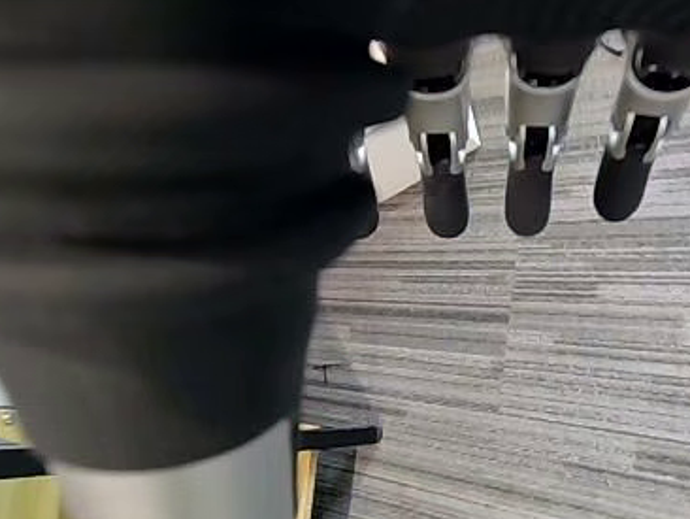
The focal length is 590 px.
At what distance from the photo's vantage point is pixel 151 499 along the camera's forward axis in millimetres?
60

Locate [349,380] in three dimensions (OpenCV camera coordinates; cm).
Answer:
(0.6, 16.9, 82.3)

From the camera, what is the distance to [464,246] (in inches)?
29.64

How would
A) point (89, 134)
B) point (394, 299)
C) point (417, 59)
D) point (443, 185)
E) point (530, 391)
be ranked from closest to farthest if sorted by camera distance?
point (89, 134)
point (417, 59)
point (443, 185)
point (530, 391)
point (394, 299)

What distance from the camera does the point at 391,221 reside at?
32.87 inches

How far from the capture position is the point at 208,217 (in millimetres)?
53

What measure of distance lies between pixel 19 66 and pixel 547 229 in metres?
0.691

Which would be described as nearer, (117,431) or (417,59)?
(117,431)

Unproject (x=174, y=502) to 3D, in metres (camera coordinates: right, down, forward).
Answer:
(-0.018, 0.025, 0.061)

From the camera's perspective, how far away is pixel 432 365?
2.440ft

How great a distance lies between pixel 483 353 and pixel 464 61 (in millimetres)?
607

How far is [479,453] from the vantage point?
675 millimetres

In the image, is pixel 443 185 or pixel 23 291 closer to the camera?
pixel 23 291

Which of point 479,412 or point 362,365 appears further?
point 362,365

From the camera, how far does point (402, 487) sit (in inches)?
28.75

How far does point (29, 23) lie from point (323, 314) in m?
0.838

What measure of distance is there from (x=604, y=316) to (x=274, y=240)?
0.639m

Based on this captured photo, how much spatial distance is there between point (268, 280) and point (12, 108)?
0.023m

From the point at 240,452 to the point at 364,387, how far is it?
758 millimetres

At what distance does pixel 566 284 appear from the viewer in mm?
658

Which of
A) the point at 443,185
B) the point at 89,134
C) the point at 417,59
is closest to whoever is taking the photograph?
the point at 89,134

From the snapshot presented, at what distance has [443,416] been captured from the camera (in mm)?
717

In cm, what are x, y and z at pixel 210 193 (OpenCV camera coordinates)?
(-1.1, -0.5, 5.3)
